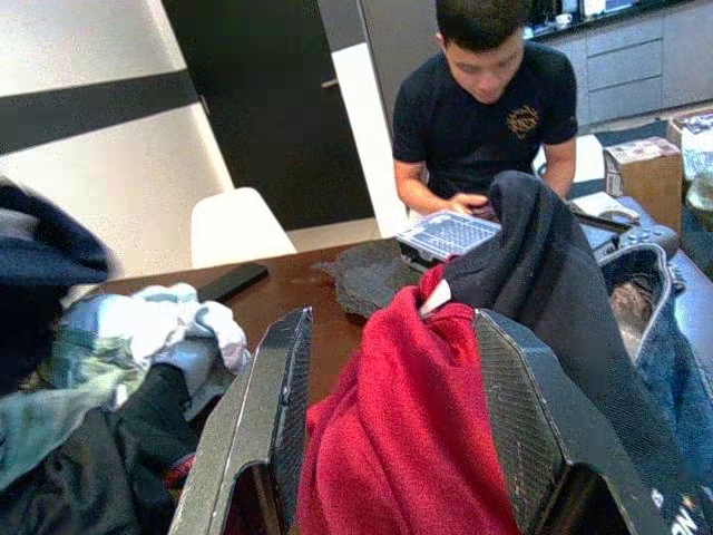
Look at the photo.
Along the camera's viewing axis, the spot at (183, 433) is 386 mm out.
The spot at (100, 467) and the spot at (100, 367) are 129 mm apart.
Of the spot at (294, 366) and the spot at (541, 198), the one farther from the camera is the spot at (541, 198).
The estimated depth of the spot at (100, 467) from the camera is 301 mm.
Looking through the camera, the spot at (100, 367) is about 408 mm away.
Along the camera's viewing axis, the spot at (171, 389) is 401 mm out.
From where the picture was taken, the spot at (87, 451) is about 308 mm away.
